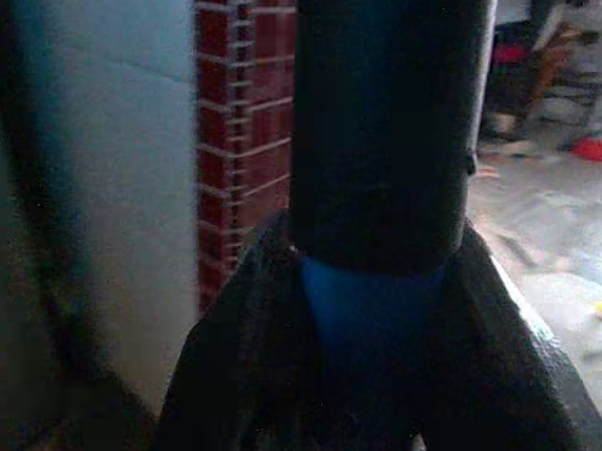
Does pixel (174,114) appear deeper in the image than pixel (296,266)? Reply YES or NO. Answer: YES
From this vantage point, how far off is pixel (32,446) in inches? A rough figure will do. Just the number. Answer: 35
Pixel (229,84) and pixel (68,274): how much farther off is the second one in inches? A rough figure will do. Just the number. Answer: 17
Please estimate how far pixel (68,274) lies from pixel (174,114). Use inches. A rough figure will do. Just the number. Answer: 20
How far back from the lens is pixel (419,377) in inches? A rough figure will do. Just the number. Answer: 3
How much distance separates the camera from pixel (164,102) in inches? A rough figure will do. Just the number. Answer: 21
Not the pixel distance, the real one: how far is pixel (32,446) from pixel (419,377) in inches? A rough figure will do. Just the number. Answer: 40
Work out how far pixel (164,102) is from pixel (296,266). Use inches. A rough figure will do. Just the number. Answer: 20
